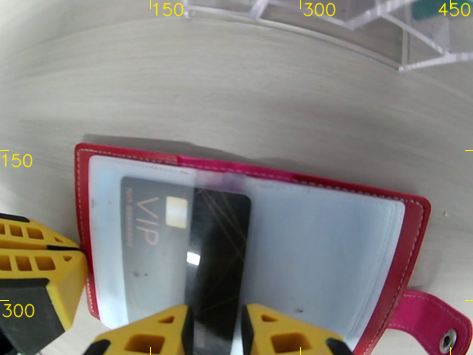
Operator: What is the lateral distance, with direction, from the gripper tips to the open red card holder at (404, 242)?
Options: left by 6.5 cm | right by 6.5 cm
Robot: right by 6.5 cm
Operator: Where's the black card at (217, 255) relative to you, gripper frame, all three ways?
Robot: left by 0.4 cm, up by 1.9 cm, forward by 1.5 cm
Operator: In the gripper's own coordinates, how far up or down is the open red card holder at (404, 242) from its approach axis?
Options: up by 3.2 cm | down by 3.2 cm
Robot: up by 3.2 cm
